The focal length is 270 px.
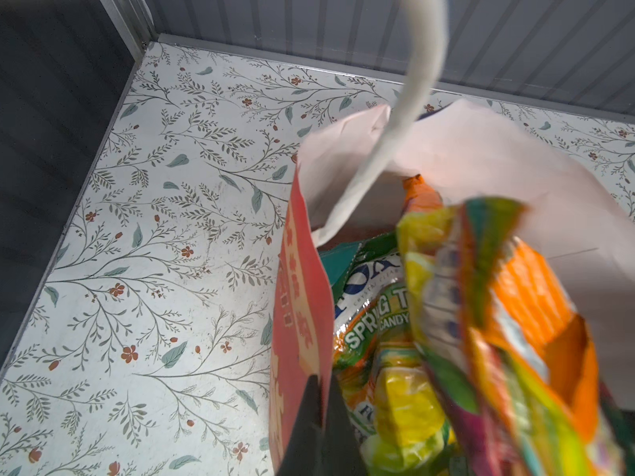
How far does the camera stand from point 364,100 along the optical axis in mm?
461

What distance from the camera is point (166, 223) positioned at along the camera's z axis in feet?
1.203

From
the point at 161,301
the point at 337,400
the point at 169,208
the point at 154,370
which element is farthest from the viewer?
the point at 169,208

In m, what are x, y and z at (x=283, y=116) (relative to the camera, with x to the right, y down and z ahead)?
(-0.054, -0.187, 0.438)

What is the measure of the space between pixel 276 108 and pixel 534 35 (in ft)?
1.407

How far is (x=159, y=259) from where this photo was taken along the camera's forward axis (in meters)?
0.350

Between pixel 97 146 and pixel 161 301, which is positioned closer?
pixel 161 301

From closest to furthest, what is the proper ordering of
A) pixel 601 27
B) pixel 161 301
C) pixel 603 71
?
pixel 161 301 < pixel 601 27 < pixel 603 71

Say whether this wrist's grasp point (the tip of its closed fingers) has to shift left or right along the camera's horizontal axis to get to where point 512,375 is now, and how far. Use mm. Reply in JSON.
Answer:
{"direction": "right", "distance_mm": 58}

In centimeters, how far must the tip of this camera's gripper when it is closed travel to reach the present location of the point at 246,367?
25.9

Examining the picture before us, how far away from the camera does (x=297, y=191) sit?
102 millimetres

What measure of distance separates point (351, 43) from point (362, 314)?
48.5 centimetres

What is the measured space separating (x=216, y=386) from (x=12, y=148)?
0.362 metres

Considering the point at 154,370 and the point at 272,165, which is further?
the point at 272,165

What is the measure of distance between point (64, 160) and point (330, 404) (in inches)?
19.80

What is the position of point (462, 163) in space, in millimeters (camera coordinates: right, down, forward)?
(87, -42, 160)

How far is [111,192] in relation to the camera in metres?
0.374

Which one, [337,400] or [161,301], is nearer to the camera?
[337,400]

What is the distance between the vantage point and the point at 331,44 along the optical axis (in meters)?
0.481

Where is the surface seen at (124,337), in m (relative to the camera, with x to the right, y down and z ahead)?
(-0.230, 0.111, 0.320)

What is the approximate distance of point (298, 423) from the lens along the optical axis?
71mm

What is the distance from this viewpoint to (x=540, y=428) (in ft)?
0.247

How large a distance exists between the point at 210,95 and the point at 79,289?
1.051ft

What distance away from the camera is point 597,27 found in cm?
40.1

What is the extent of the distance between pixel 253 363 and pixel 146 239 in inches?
8.19

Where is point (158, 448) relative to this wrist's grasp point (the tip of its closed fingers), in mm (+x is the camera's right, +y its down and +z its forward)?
(-173, 162, 194)

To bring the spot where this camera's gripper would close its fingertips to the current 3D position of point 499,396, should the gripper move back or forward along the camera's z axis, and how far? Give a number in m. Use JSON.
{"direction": "back", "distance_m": 0.017}
